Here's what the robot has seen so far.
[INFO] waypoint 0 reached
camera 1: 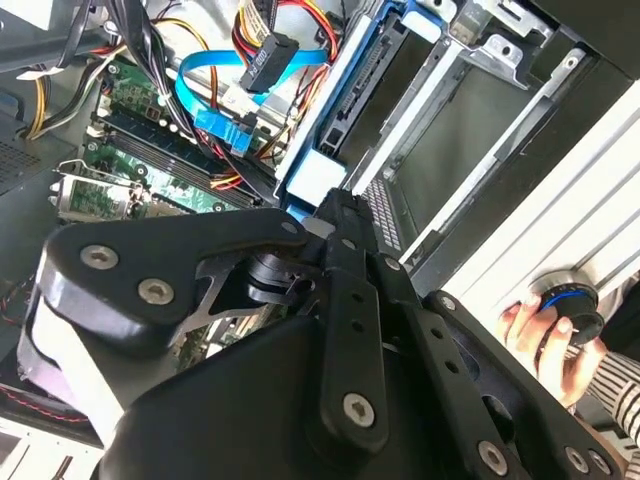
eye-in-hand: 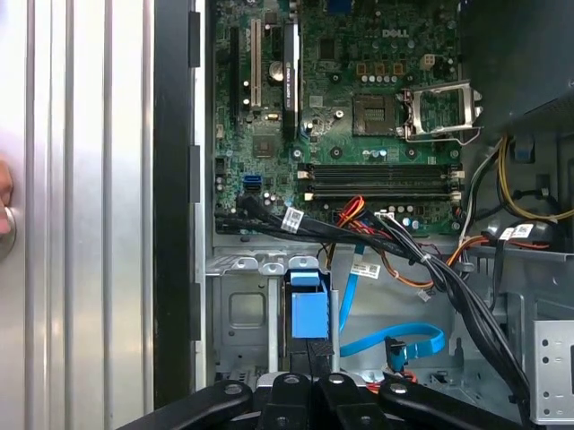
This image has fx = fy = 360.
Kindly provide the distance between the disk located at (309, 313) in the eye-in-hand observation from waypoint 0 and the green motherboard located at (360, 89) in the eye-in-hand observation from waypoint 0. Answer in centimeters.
Around 24.3 cm.
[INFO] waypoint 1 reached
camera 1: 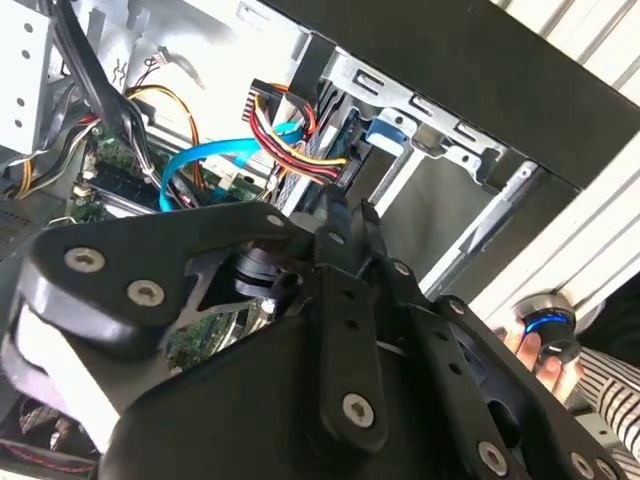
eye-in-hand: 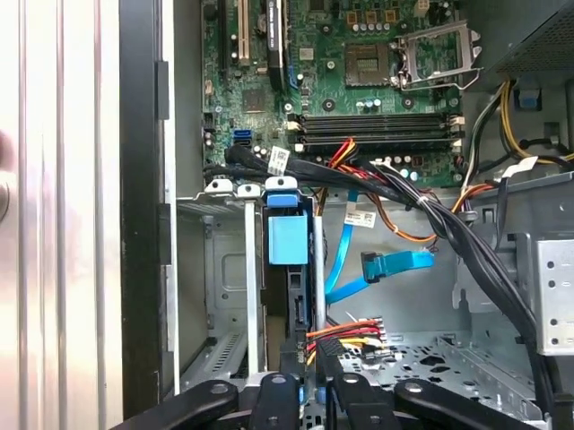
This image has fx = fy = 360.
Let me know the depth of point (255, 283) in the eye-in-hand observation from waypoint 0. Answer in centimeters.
Around 36.1 cm.
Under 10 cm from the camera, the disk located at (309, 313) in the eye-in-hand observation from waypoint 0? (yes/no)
no
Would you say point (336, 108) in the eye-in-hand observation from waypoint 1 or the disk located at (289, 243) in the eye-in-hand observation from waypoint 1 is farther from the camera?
Point (336, 108) in the eye-in-hand observation from waypoint 1 sits farther back.
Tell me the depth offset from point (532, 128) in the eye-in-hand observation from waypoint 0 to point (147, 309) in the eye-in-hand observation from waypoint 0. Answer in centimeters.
Depth difference is 5.3 cm.
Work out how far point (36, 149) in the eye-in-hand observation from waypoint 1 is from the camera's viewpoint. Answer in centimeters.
Depth: 36.3 cm.
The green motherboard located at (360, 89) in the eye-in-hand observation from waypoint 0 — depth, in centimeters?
35.4 cm, roughly.
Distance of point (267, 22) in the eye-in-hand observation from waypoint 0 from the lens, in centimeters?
It's 34.8 cm away.
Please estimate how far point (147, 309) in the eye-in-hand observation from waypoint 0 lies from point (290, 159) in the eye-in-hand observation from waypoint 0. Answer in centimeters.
21.2 cm or so.
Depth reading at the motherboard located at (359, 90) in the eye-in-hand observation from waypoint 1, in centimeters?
34.0 cm from the camera.
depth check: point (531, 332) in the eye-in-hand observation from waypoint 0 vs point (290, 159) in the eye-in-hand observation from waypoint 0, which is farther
Point (290, 159) in the eye-in-hand observation from waypoint 0 is deeper.
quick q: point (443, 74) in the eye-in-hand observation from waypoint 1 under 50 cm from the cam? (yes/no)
yes
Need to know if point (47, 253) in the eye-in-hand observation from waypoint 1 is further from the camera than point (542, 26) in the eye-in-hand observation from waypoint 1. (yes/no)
yes
